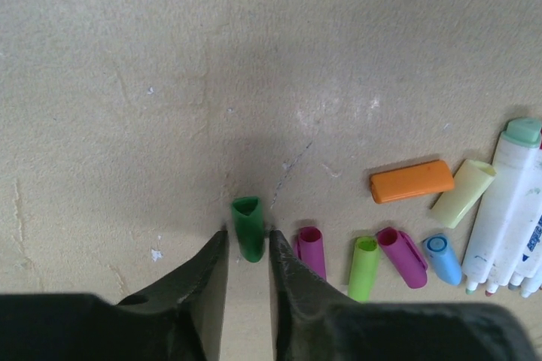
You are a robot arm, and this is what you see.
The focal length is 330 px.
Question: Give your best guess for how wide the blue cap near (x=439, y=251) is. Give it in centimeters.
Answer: about 1.3 centimeters

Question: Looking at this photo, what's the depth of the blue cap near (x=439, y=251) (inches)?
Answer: about 6.1 inches

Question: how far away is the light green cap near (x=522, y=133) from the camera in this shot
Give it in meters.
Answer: about 0.119 meters

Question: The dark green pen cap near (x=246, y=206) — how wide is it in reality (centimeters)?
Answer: about 1.2 centimeters

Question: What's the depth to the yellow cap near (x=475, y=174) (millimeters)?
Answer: about 130 millimeters

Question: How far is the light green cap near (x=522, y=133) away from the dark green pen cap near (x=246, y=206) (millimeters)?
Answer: about 109 millimeters

